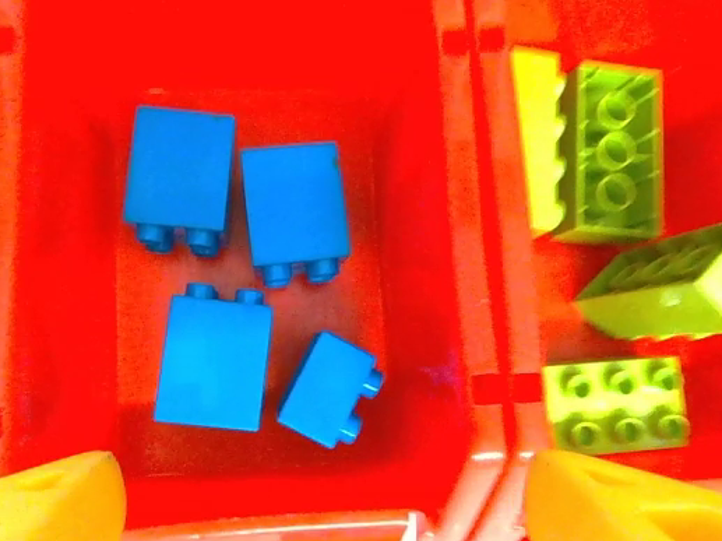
[request] Seen from the reverse side of a transparent slide of this photo, which side of the blue brick near 211,382 is the lime-green lego near 606,406 on: right or left?
[reply] Left
[request] Which way, right or left, should a helper shove the lime-green lego near 606,406, as seen by the camera, so the gap between it and the gripper shrinks?
[reply] Left
[request] To bring the blue brick near 211,382 to the middle of the view, should the viewport pan left or right?
[reply] Left
